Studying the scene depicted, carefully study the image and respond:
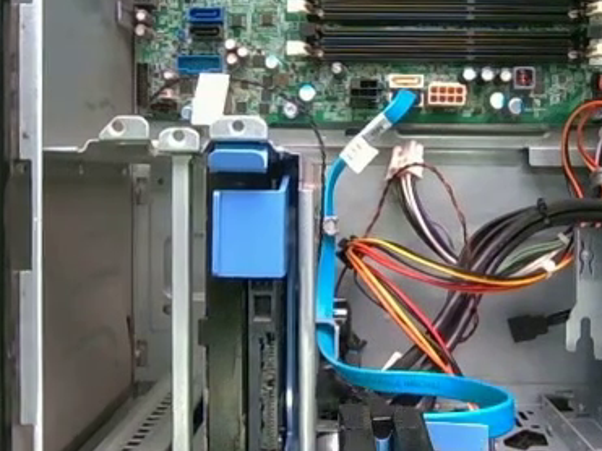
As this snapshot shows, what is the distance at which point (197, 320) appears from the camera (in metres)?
0.20

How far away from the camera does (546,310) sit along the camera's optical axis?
0.34m

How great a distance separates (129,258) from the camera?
34.5cm

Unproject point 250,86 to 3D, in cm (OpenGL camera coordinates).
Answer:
(-2.6, 7.1, -32.8)

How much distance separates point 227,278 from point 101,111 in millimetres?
135

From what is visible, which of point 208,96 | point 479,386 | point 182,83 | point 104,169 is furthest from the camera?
point 182,83

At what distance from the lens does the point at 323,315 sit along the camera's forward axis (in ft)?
0.86

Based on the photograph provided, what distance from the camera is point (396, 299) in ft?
0.91

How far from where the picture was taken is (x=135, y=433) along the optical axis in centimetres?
26.6

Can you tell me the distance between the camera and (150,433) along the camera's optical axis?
0.27m

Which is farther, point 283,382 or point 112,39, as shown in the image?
point 112,39

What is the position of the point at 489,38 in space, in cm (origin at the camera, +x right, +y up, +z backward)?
(9.5, 9.5, -31.4)

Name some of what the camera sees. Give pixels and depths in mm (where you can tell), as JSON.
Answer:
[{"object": "flat blue cable", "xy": [326, 278]}, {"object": "dark disk", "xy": [252, 359], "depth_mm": 200}]

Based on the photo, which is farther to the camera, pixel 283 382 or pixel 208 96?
pixel 208 96

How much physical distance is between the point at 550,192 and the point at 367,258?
0.347ft

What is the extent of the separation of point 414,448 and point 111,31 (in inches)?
9.60

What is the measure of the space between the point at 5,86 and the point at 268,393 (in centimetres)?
11.8

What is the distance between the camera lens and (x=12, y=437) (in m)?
0.19
